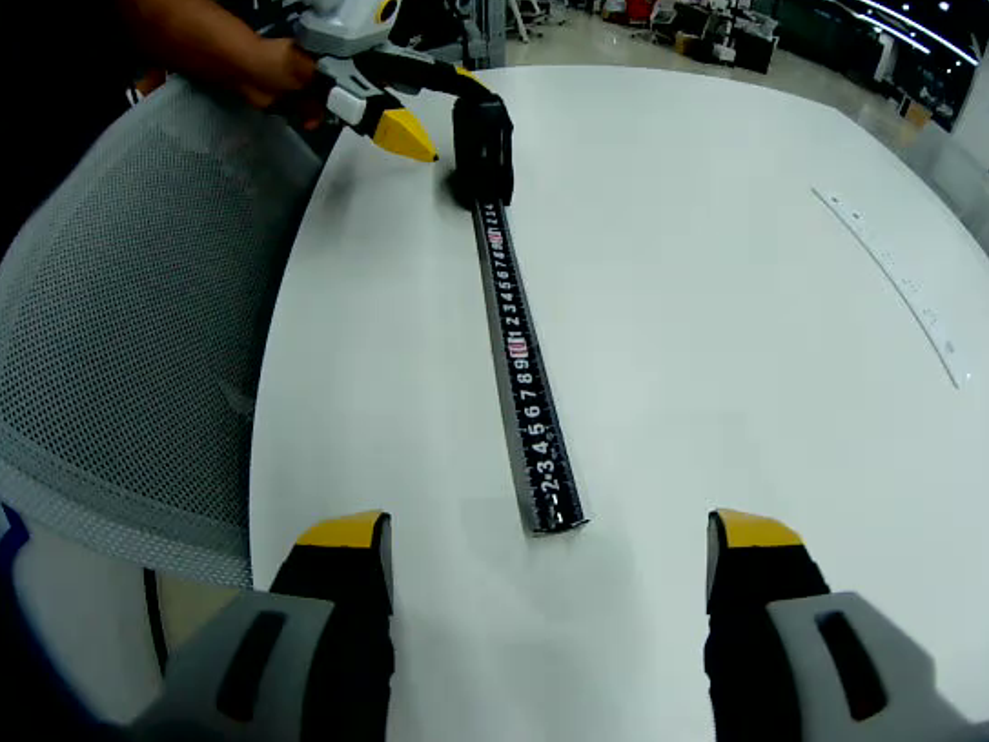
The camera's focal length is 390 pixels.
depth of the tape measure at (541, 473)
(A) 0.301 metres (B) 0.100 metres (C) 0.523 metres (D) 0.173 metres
(D) 0.173 metres
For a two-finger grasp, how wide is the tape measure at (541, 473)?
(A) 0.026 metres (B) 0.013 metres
(A) 0.026 metres
